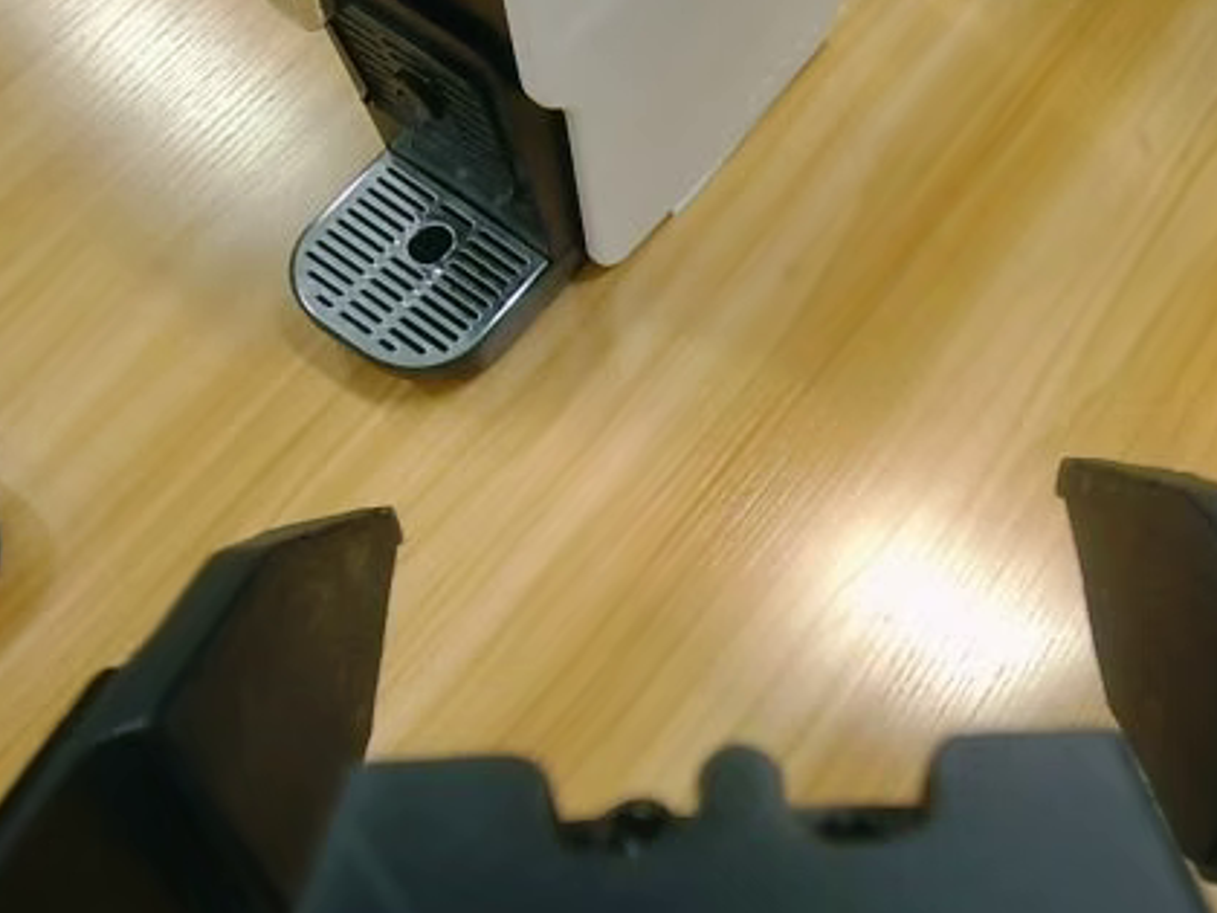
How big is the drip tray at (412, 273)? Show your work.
Real size ≈ 8.8 cm
Opposite edges: (319, 216), (507, 336)
Size in pixels = √((507 - 319)² + (336 - 216)²) = 223 px
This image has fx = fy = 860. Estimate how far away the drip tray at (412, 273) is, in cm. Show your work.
Distance = focal length · real size / size in pixels = 860 · 8.8 / 223 = 33.9 cm
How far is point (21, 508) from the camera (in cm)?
32.8
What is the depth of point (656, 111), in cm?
31.3
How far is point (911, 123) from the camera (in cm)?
40.1
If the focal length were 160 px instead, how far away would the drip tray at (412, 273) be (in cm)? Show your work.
Distance = focal length · real size / size in pixels = 160 · 8.8 / 223 = 6.3 cm
